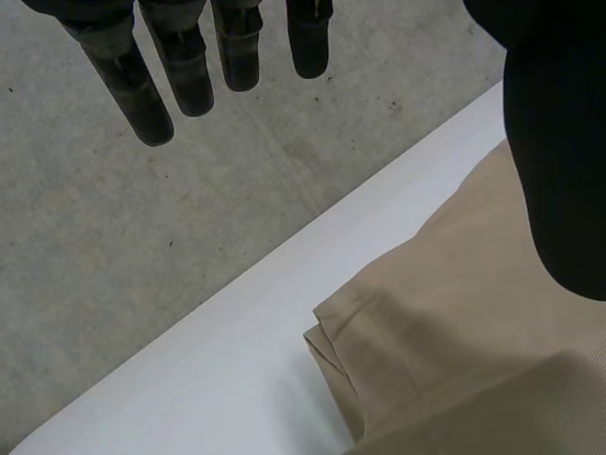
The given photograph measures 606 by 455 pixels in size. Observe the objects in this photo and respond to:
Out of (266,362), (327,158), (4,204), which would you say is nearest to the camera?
(266,362)

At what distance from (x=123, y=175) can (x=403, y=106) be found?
1.489 feet

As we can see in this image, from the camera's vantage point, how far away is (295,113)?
67.4 cm

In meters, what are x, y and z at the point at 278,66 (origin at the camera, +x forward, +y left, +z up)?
(0.660, 0.037, 0.243)

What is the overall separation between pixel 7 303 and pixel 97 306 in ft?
0.358

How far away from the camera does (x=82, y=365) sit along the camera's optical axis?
61.9cm

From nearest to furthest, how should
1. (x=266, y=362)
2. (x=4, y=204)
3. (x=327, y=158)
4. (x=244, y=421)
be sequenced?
(x=244, y=421)
(x=266, y=362)
(x=4, y=204)
(x=327, y=158)

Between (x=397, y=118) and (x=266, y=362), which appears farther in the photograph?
(x=397, y=118)

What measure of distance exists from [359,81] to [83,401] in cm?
61.9

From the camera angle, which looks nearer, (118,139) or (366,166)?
(118,139)

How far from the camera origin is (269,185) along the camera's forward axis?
672 millimetres

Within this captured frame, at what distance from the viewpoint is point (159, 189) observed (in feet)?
2.059

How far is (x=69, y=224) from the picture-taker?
59.9cm

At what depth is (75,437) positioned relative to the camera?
0.482 meters

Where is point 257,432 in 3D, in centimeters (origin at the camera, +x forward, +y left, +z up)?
(28.0, 3.0, -13.5)

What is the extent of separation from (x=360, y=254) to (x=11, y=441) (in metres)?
0.558

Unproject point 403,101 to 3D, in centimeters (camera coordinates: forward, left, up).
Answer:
(72.4, -17.0, 21.2)

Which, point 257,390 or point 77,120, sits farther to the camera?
point 77,120

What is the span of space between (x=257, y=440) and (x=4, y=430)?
522mm

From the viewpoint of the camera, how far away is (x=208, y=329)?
1.736 feet

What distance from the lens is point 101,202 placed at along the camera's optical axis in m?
0.607

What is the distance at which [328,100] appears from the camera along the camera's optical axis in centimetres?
68.7

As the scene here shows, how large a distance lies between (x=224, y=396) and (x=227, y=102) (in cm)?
43.7
